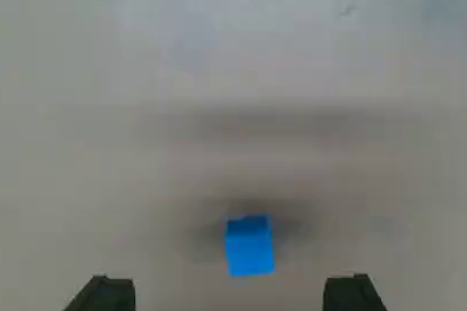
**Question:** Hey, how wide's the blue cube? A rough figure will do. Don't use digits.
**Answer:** Thirty-five millimetres.

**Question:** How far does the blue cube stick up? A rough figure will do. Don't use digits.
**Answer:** Thirty-nine millimetres.

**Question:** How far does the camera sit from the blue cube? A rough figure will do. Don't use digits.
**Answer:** Three hundred thirty-eight millimetres.

